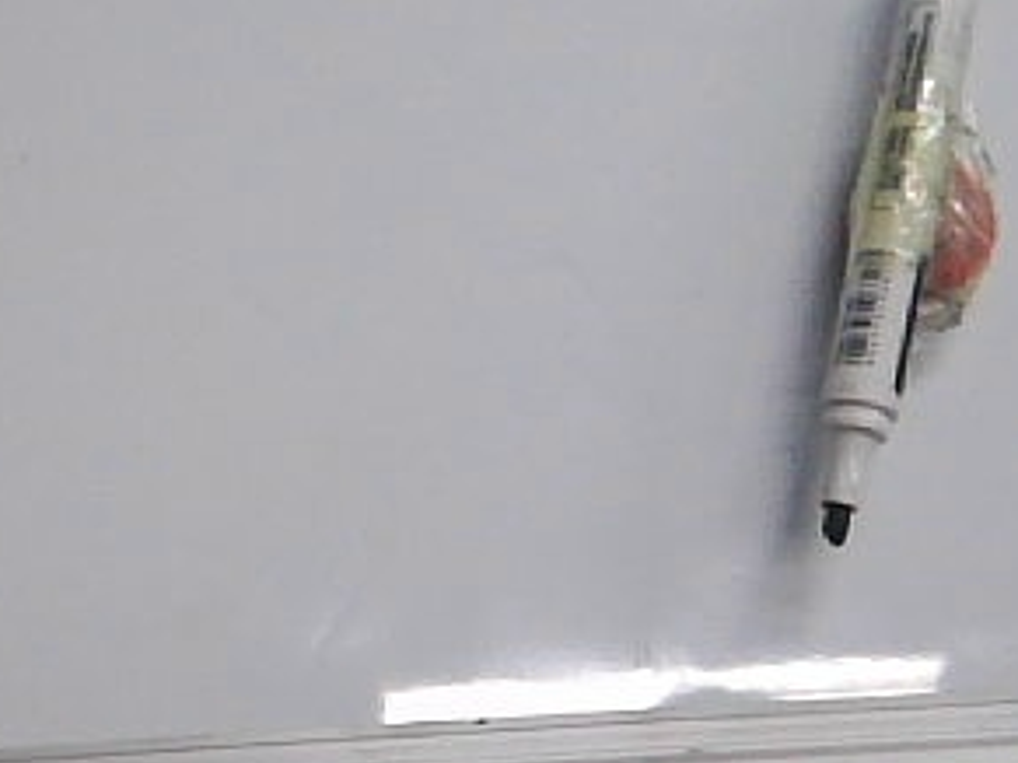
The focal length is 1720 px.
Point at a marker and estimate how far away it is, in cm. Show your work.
Pixel: (921, 96)
Edges: (851, 203), (936, 221)
Apparent span = √((936 − 851)² + (221 − 203)²) = 87 px
Actual span ≈ 1.7 cm
Distance = focal length × actual span ÷ apparent span = 1720 × 1.7 ÷ 87 = 33.6 cm
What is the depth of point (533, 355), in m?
0.34
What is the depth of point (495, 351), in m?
0.34
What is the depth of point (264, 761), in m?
0.33
